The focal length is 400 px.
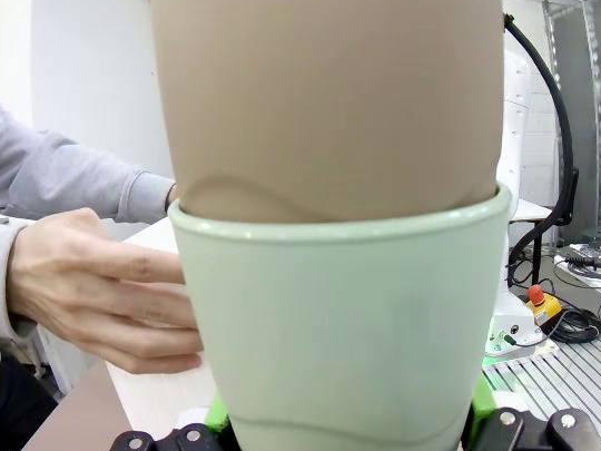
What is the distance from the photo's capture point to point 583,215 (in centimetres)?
313.5

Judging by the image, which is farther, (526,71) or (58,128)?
(58,128)

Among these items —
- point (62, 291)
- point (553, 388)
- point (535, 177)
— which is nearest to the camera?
point (62, 291)

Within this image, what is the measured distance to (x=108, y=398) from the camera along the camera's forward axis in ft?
1.749

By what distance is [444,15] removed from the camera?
5.5cm

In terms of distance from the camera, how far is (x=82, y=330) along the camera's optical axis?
0.718 ft

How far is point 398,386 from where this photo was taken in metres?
0.071

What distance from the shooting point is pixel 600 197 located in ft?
9.446

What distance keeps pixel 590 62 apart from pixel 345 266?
3.977 meters

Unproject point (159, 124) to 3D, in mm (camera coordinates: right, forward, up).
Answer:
(-1258, 3393, 911)

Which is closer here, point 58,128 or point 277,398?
point 277,398

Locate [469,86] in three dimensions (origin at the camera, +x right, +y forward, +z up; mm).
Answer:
(28, 61, 23)

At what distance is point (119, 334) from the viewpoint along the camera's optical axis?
0.219 meters

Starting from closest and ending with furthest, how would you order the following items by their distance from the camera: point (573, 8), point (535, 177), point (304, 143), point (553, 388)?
point (304, 143) < point (553, 388) < point (573, 8) < point (535, 177)

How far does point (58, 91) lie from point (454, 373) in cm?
236.9

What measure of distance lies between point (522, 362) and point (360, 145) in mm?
875

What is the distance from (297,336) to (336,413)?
0.76 inches

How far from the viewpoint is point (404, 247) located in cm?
6.2

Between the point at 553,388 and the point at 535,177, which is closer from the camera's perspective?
the point at 553,388

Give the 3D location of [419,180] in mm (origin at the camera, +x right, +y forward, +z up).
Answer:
(19, 62, 7)

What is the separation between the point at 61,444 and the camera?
416 millimetres

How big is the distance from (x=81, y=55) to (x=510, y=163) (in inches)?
94.51
